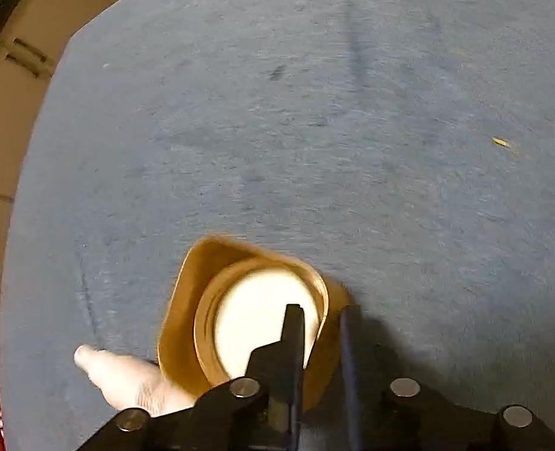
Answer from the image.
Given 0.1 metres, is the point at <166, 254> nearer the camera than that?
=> no
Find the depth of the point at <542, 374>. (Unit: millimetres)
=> Estimated at 98 millimetres.
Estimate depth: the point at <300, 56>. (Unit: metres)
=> Approximately 0.18 metres.
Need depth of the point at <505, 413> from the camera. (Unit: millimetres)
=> 62 millimetres or so.
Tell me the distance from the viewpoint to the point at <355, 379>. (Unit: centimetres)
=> Depth: 8 centimetres.
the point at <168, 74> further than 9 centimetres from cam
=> yes
